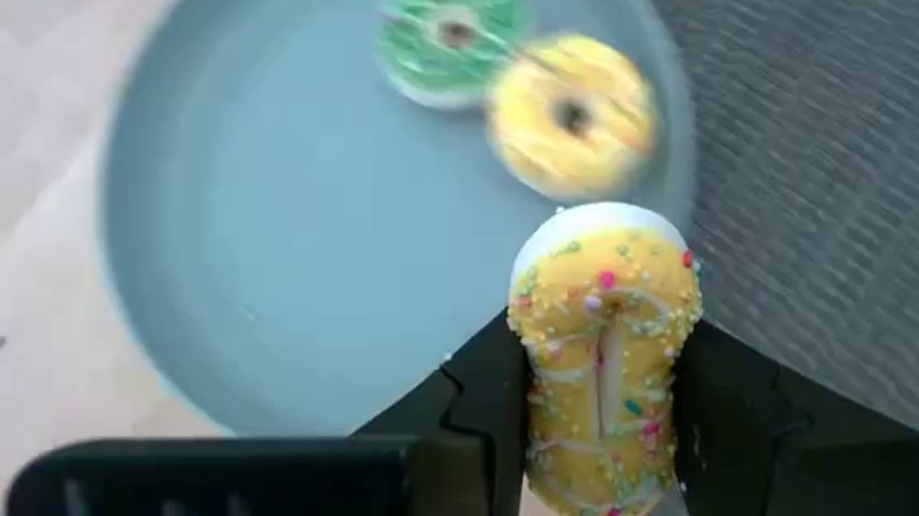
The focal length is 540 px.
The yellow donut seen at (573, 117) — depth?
Approx. 17.7 cm
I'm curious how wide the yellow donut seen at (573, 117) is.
Approx. 5.5 cm
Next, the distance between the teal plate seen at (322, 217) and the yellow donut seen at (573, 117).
Approx. 9.8 cm
